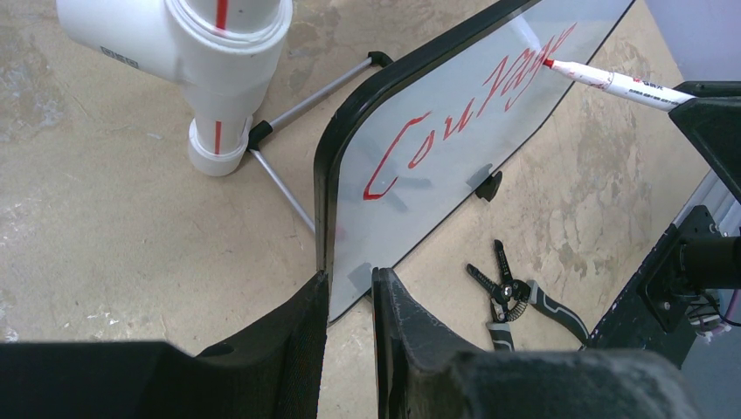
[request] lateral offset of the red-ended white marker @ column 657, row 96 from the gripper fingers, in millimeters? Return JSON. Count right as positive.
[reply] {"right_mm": 145}
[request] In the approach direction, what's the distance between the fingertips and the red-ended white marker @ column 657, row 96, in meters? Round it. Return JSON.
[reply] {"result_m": 0.08}
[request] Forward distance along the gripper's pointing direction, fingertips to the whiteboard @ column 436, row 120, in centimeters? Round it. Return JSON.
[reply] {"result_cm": 3}
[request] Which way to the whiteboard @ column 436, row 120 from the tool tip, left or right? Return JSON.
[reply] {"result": "right"}
